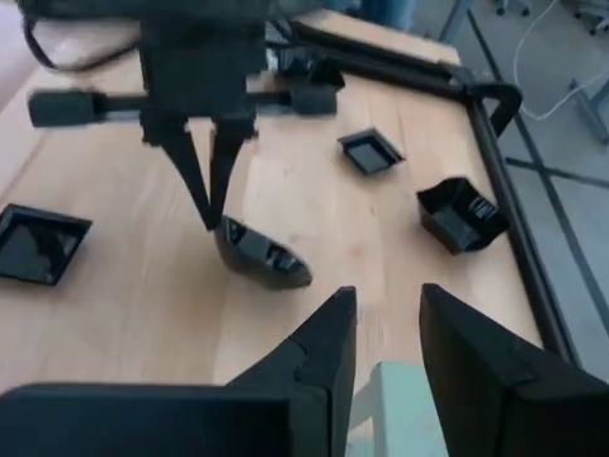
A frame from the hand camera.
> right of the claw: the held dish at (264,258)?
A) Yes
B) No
B)
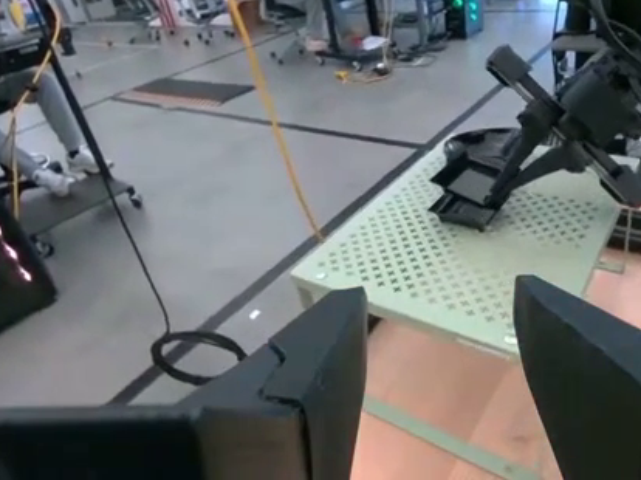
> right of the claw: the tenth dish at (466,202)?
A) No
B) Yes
B)
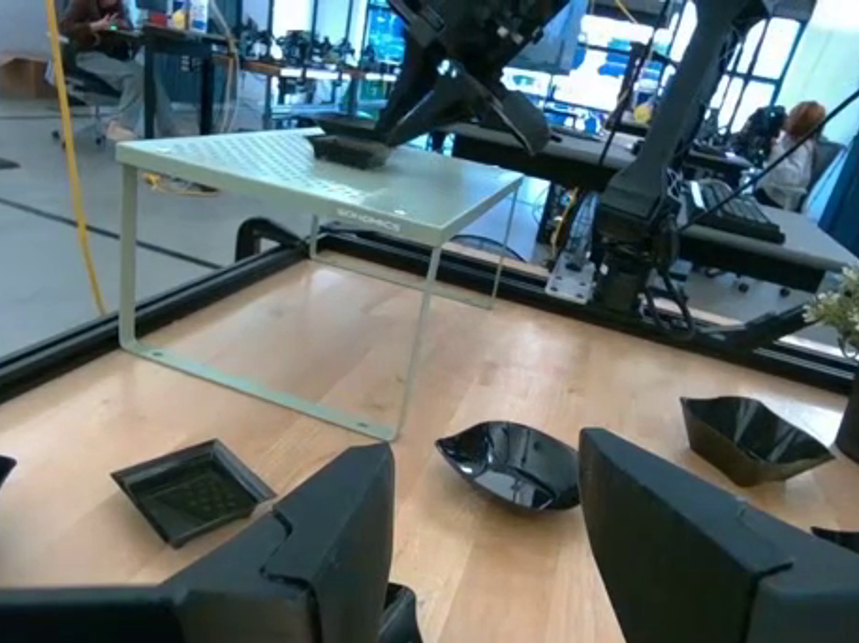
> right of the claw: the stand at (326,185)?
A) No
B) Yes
A)
